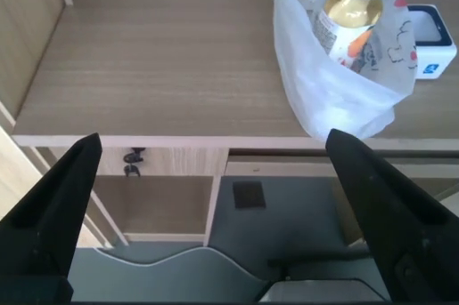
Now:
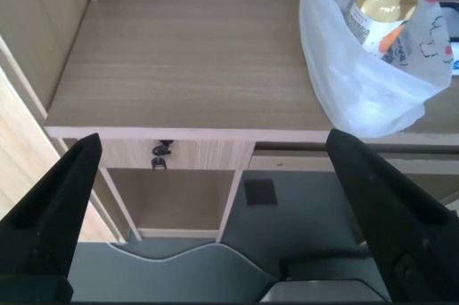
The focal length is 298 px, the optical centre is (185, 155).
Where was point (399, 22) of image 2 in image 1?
[366, 27]
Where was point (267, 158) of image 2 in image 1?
[243, 164]
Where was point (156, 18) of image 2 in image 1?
[131, 23]
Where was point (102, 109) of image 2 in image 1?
[71, 117]
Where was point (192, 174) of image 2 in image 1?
[179, 178]
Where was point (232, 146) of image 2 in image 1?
[205, 152]
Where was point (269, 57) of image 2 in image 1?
[243, 62]
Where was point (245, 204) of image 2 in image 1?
[233, 208]
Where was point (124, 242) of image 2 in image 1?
[110, 247]
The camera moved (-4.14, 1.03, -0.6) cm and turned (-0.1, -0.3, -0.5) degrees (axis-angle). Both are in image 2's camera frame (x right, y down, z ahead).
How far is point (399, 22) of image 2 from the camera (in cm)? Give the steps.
Match in image 1: (366, 27)
Lens distortion: small
Without the rotation = (366, 27) rotated by (0.1, 0.3, 0.5) degrees = (369, 28)
Shift in x = 369 - 399 = -30 px
Pixels from centre = 369 - 185 = 184 px
Depth = (focal length * move right - pixels from centre * move ahead) / shift = (298 * (-4.14) - 184 * (-0.6)) / (-30) = (-1233.72 - (-110.4)) / (-30) = -1123.32 / (-30) = 37.4 cm
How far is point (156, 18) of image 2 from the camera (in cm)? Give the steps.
Match in image 1: (131, 23)
Lens distortion: small
Without the rotation = (131, 23) rotated by (0.1, 0.3, 0.5) degrees = (134, 22)
Shift in x = 134 - 156 = -22 px
Pixels from centre = 134 - 185 = -51 px
Depth = (focal length * move right - pixels from centre * move ahead) / shift = (298 * (-4.14) - (-51) * (-0.6)) / (-22) = (-1233.72 - 30.6) / (-22) = -1264.32 / (-22) = 57.5 cm
